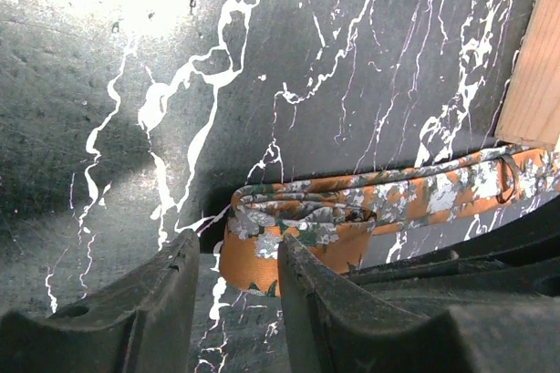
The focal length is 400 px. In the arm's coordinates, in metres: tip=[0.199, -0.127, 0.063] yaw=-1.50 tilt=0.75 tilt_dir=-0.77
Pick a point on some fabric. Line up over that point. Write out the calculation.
Fabric: pixel (331, 211)
Spot straight below the gripper: (176, 195)
Error right in the picture ≈ 0.071 m
Error up in the picture ≈ -0.014 m
Picture right, in the arm's axes = (cos(yaw), sin(yaw)) = (cos(-1.50), sin(-1.50)) = (0.071, -0.997)
Picture up, in the arm's axes = (-sin(yaw), cos(yaw)) = (0.997, 0.071)
Move = error right * picture right + error up * picture up = 0.071 * (0.071, -0.997) + (-0.014) * (0.997, 0.071) = (-0.009, -0.072) m
New position = tip + move = (0.199, -0.127) + (-0.009, -0.072) = (0.190, -0.199) m
Distance to move = sqrt((-0.009)^2 + (-0.072)^2) = 0.073 m
Lined up to begin with (within 0.02 m)? 0.073 >= 0.02, so no
